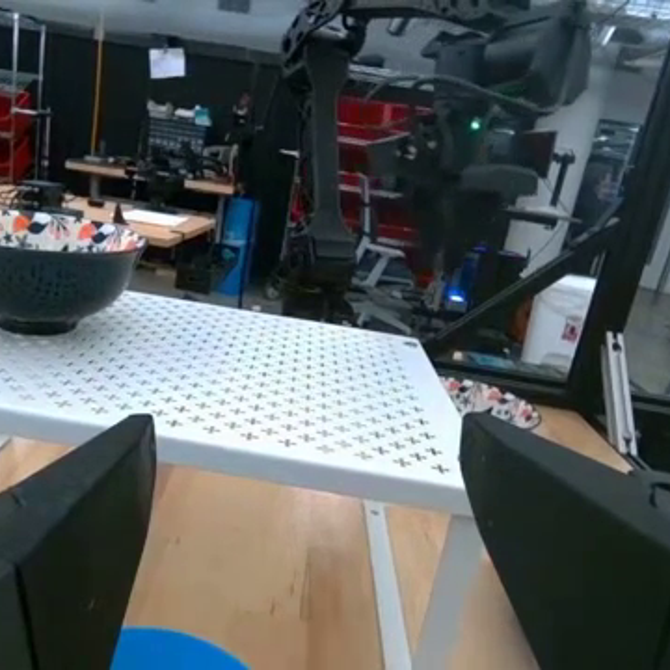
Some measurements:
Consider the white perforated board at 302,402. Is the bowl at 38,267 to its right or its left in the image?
Left.
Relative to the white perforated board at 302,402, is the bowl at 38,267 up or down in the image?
Up.
